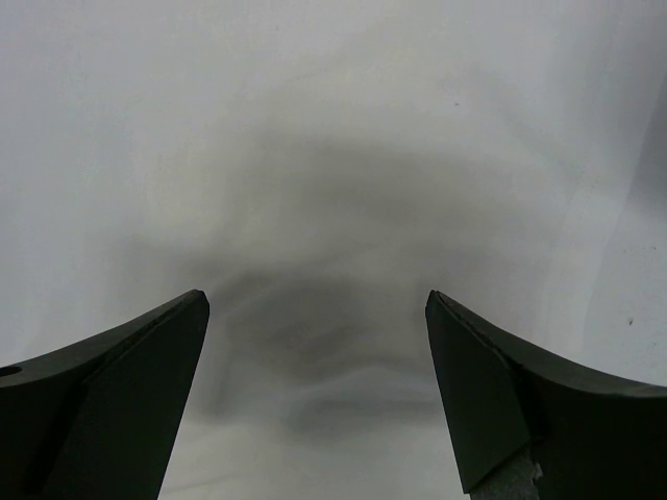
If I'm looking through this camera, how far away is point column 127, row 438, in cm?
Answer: Looks like 9.3 centimeters.
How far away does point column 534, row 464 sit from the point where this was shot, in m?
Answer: I'd estimate 0.071 meters.
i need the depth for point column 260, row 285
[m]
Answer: Its depth is about 0.168 meters.
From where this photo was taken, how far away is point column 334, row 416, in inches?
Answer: 7.3 inches from the camera.
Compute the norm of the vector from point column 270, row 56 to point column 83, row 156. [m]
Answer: Around 0.079 meters.
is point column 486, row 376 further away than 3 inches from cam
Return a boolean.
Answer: true
